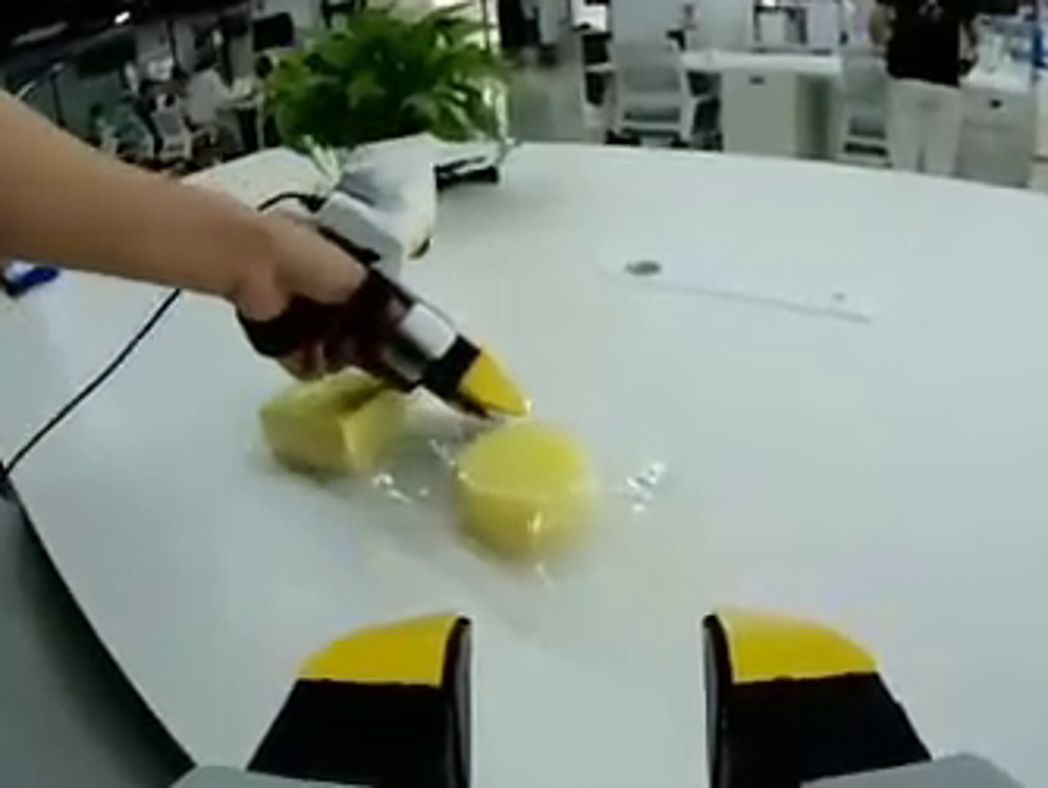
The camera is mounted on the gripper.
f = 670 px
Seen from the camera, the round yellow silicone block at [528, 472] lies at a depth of 0.353 m.
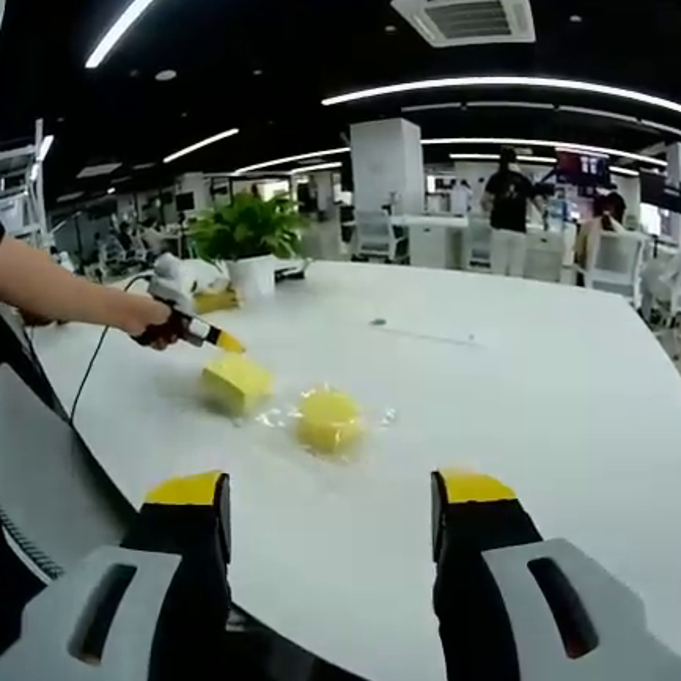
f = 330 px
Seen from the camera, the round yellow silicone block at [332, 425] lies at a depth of 0.366 m.
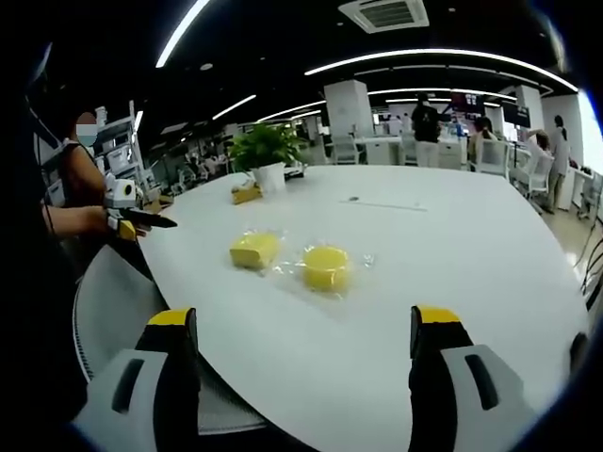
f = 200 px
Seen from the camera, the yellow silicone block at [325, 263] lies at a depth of 0.313 m.
